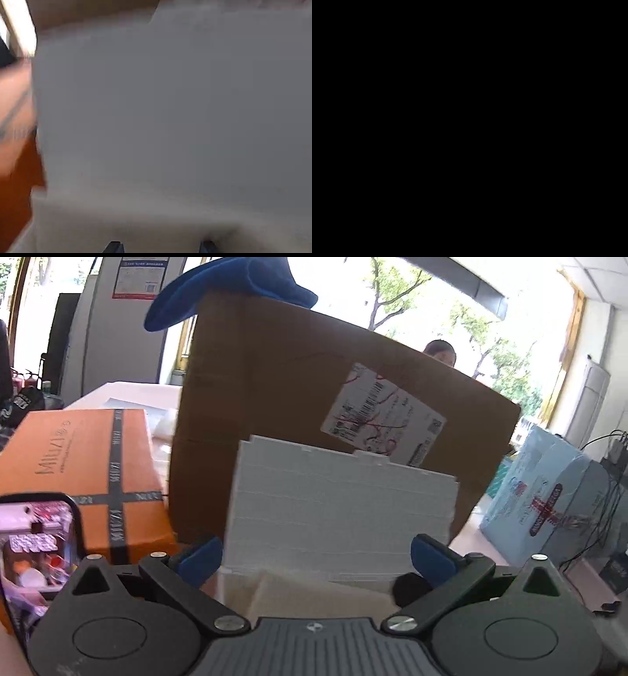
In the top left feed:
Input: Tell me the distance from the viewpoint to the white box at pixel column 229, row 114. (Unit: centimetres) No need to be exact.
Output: approx. 14 cm
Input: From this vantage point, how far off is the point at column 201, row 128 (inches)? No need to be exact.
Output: approx. 6 in
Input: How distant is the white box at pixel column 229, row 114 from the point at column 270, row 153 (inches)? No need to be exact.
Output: approx. 1 in
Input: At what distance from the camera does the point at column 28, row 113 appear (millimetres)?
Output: approx. 305 mm
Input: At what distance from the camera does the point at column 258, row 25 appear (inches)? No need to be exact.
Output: approx. 5 in
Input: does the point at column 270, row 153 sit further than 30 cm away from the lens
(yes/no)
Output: no
